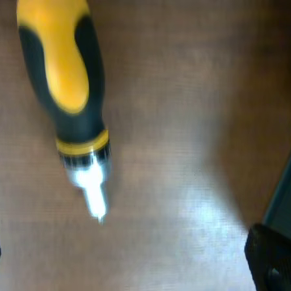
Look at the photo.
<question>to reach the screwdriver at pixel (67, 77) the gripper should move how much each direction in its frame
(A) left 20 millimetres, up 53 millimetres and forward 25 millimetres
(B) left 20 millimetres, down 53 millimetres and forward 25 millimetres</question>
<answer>A</answer>
